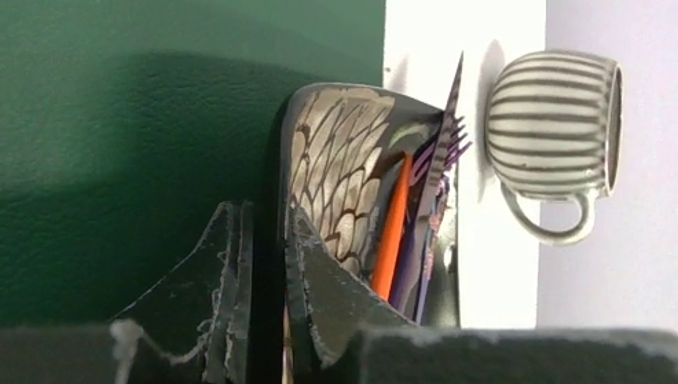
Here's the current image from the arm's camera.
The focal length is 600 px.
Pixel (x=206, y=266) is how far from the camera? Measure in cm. The camera is 10.1 cm from pixel (x=206, y=266).
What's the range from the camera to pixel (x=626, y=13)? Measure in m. 0.615 m, roughly.
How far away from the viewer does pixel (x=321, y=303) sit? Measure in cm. Maybe 8.6 cm.
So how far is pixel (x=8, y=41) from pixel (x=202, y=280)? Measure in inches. About 2.8 in apart.
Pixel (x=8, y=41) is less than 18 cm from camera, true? yes
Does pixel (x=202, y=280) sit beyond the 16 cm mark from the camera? no
